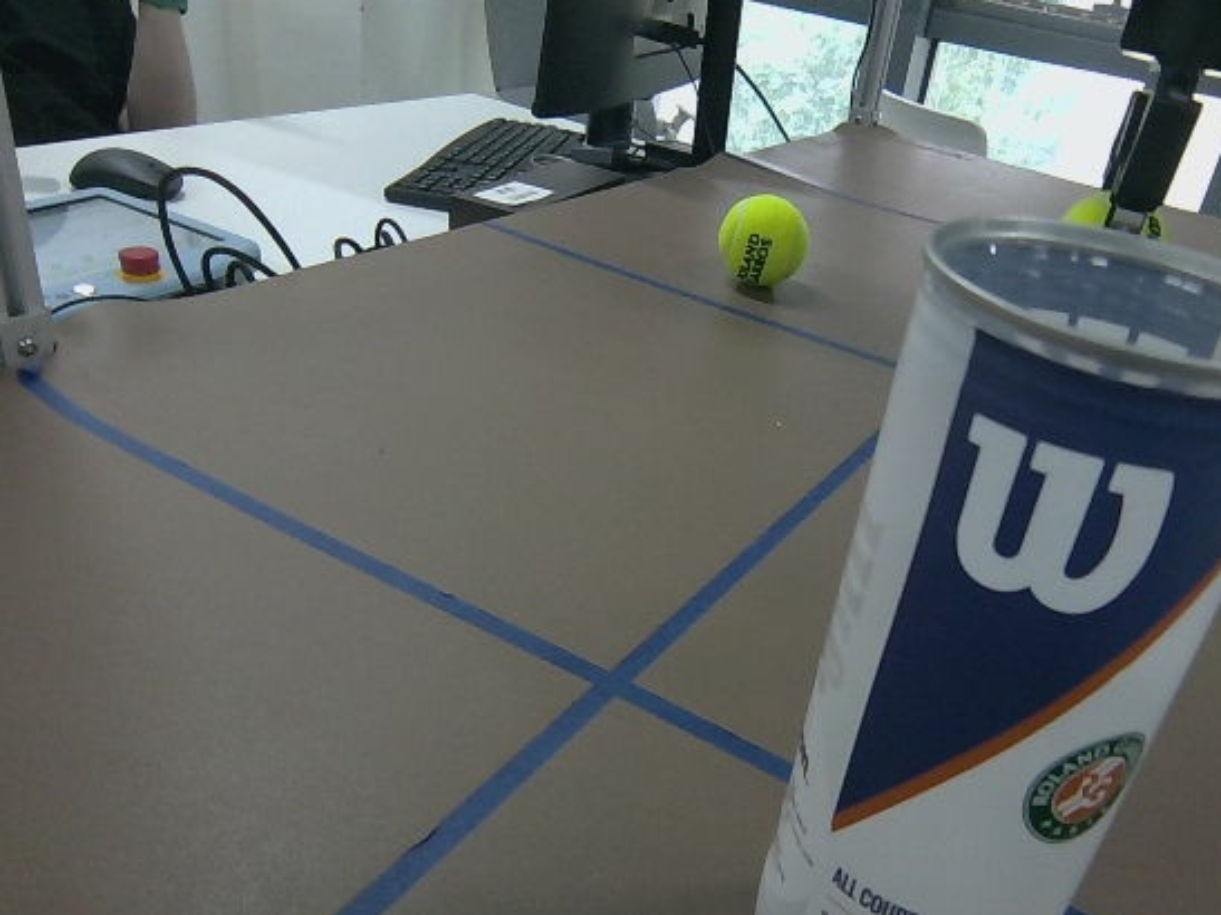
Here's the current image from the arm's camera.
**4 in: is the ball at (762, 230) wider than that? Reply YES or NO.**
NO

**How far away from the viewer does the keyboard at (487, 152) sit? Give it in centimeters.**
about 134.6 cm

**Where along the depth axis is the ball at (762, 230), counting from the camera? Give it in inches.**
about 30.4 in

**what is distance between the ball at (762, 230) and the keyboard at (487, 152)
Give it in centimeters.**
about 71.4 cm

